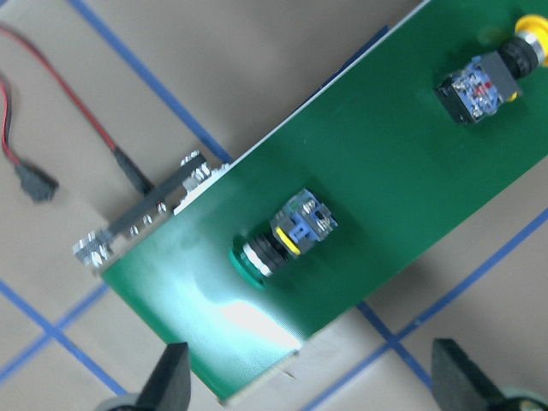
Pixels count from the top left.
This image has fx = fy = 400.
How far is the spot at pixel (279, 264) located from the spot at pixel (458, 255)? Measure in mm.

208

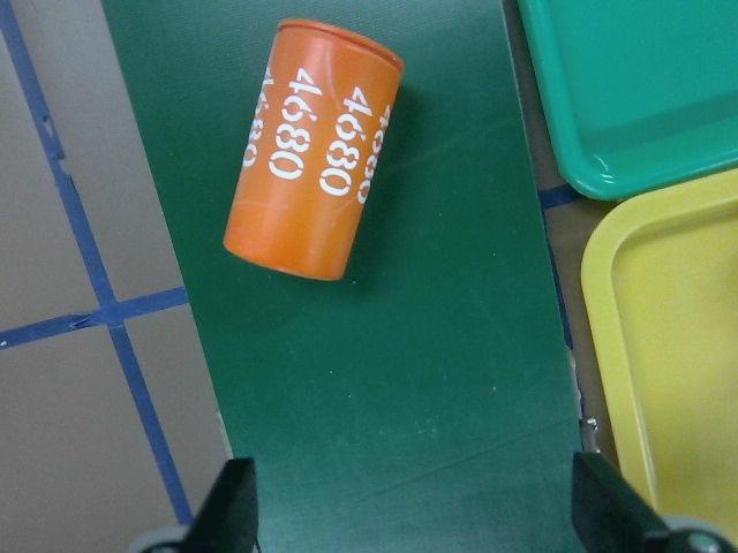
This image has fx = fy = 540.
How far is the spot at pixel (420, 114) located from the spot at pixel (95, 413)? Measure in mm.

253

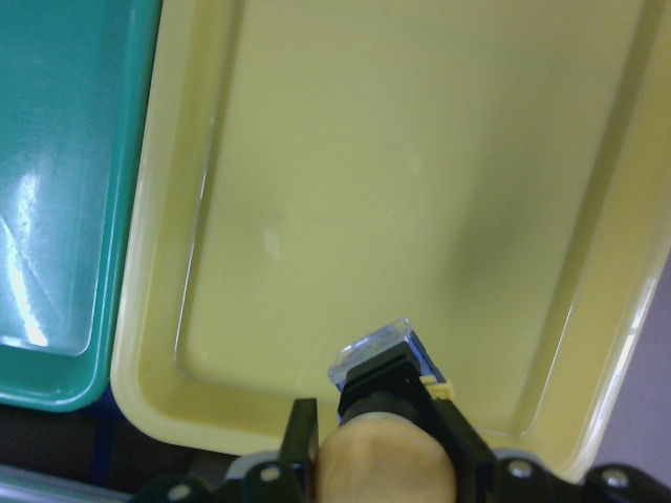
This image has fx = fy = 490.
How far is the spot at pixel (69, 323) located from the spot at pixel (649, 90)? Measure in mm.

338

